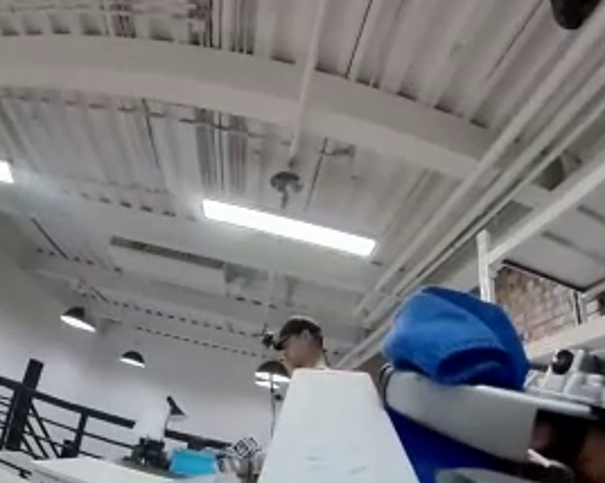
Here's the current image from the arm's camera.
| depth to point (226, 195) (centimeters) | 289.5 |
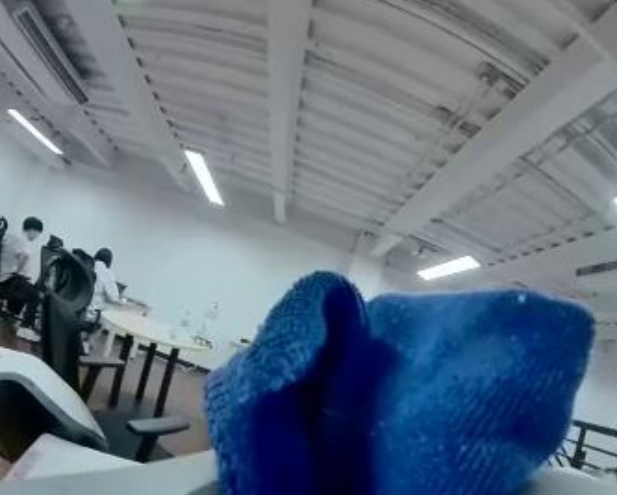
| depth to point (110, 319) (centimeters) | 179.8 |
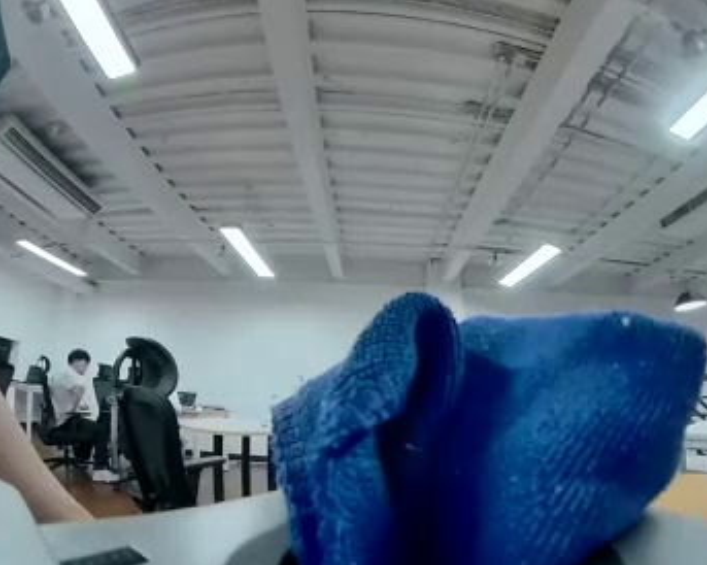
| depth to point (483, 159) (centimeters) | 235.4 |
